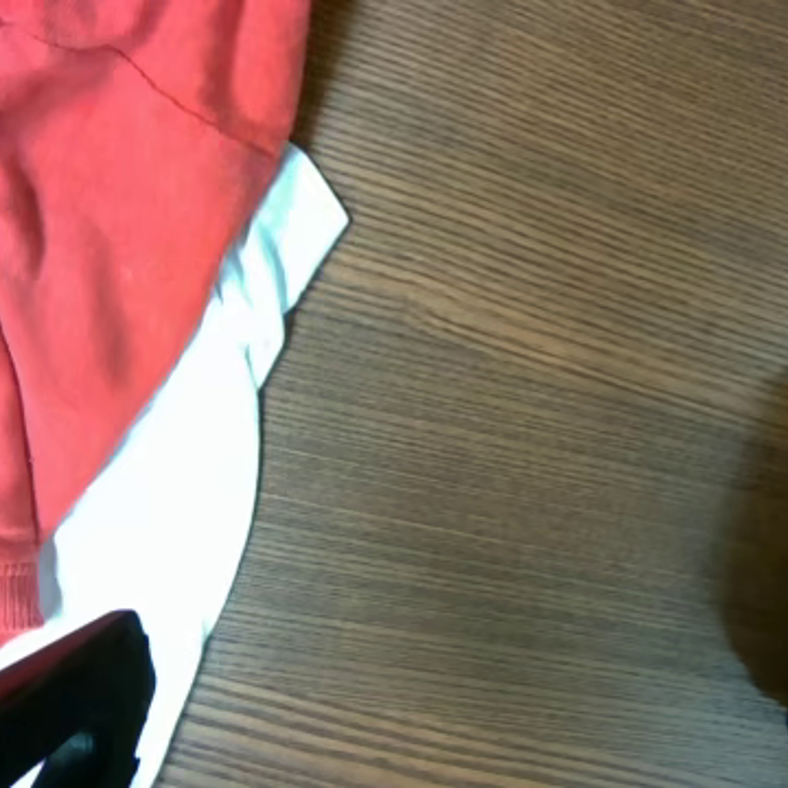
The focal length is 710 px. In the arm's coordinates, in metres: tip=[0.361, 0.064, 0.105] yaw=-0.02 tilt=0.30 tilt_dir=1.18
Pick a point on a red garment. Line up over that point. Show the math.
Red garment: at (44, 138)
Where the gripper would land: (452, 440)
Gap right in the picture ≈ -0.098 m
Gap up in the picture ≈ 0.080 m
Picture right, in the arm's axes = (cos(yaw), sin(yaw)) = (cos(-0.02), sin(-0.02)) = (1.000, -0.020)
Picture up, in the arm's axes = (-sin(yaw), cos(yaw)) = (0.020, 1.000)
Move = gap right × picture right + gap up × picture up = -0.098 × (1.000, -0.020) + 0.080 × (0.020, 1.000) = (-0.096, 0.082) m
Goal = tip + move = (0.361, 0.064) + (-0.096, 0.082) = (0.265, 0.146) m
Distance to move = √((-0.096)² + 0.082²) = 0.126 m
Lined up to begin with (within 0.02 m)? 0.126 ≥ 0.02, so no
